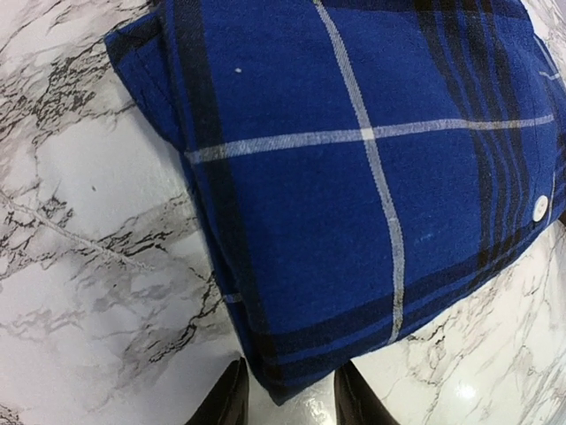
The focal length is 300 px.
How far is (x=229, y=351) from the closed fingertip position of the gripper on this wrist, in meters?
0.023

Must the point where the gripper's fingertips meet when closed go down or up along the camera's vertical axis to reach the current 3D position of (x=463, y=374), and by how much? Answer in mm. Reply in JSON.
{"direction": "down", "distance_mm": 33}

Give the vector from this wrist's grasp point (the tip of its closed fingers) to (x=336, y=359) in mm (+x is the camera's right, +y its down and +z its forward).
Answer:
(14, -10, -10)

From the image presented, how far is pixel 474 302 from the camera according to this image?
133 mm

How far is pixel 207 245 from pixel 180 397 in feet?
0.186

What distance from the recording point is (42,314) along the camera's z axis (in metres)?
0.075

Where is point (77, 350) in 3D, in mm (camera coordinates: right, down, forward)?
(-73, 45, 78)

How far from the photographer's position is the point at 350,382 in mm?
74

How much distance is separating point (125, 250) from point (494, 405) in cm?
23.3

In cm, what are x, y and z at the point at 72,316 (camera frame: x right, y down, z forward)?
(-7.3, 3.3, 7.9)

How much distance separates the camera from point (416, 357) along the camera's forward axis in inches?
4.70

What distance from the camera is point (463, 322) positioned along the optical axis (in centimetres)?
13.0

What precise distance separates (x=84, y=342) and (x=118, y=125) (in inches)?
2.97

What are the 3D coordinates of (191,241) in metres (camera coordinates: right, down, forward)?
(-0.032, 0.007, 0.094)

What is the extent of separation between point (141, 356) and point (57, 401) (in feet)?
0.141

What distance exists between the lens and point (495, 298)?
14.0 cm

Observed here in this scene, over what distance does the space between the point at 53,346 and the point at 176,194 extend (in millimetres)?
72

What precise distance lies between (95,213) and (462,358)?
0.593 feet

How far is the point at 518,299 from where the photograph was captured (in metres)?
0.148

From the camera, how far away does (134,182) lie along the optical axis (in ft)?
0.292

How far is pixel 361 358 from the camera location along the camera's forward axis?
11.0 centimetres

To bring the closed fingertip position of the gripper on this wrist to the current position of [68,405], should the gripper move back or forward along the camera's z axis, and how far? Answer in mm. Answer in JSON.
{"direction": "back", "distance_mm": 19}

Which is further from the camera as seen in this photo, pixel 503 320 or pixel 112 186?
pixel 503 320

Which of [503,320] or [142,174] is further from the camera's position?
[503,320]

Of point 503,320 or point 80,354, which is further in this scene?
point 503,320
